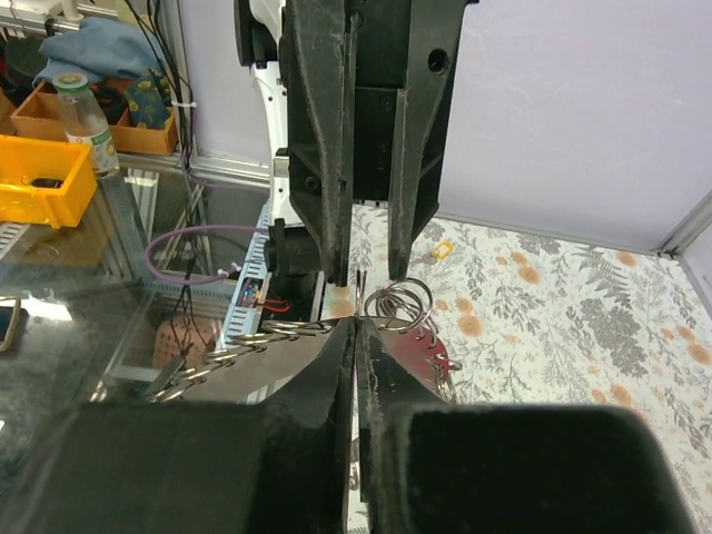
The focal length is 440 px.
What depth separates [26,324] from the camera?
563mm

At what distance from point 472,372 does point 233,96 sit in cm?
61.2

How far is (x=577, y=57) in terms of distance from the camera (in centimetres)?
67.5

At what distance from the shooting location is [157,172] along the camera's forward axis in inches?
31.39

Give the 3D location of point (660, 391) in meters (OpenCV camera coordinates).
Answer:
(0.462, 0.183, 0.662)

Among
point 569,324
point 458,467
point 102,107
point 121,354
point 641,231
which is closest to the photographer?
point 458,467

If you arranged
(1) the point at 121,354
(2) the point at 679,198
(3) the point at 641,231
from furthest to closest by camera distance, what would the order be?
(3) the point at 641,231, (2) the point at 679,198, (1) the point at 121,354

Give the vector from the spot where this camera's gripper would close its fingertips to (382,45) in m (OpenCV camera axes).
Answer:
(0.009, -0.108, 0.020)

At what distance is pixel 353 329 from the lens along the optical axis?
0.429ft

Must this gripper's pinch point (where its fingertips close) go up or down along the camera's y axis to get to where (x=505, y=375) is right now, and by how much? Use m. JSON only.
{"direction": "down", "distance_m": 0.133}

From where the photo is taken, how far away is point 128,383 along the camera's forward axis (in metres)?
0.54

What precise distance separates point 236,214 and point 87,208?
23.8 cm

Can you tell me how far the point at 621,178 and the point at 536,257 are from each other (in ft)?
0.75

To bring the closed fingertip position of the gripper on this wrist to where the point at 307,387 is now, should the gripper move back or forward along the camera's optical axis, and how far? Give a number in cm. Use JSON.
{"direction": "back", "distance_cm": 6.3}

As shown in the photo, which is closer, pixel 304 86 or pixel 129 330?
pixel 304 86

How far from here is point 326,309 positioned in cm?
66.2

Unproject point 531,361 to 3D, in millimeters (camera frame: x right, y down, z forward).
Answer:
(260, 135, 660)

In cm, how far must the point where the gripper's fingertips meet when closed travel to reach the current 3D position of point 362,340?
2.8

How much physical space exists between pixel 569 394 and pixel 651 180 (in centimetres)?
47.7

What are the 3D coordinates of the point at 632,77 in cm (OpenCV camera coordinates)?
(43.8, -31.3, 69.1)

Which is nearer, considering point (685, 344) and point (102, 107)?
point (685, 344)

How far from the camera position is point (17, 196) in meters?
0.62

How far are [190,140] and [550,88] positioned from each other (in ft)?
2.10

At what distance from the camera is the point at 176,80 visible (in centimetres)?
72.4

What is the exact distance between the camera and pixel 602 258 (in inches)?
33.34

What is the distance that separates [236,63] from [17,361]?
0.54 m

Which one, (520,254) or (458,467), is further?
(520,254)
